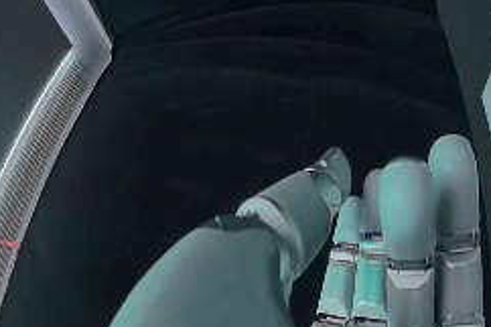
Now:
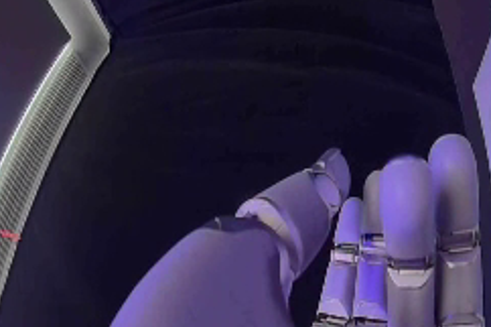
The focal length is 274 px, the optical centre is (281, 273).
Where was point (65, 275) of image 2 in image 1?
[65, 286]
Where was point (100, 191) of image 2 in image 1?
[100, 202]
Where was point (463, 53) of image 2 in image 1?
[471, 61]
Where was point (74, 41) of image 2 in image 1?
[75, 50]
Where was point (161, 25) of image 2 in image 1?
[162, 34]
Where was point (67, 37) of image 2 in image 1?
[69, 46]
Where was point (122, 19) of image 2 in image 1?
[124, 28]
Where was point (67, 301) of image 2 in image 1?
[66, 313]
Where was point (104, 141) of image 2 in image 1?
[104, 151]
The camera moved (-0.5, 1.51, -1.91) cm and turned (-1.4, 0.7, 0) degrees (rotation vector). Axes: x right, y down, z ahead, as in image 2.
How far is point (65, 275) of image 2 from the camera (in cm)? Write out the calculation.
Same point in image 1: (65, 286)
Lens distortion: too large to triangulate
Depth by eye ≈ 83.2 cm
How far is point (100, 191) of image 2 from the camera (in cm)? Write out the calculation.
Same point in image 1: (100, 202)
Lens distortion: too large to triangulate
Depth by eye ≈ 89.9 cm
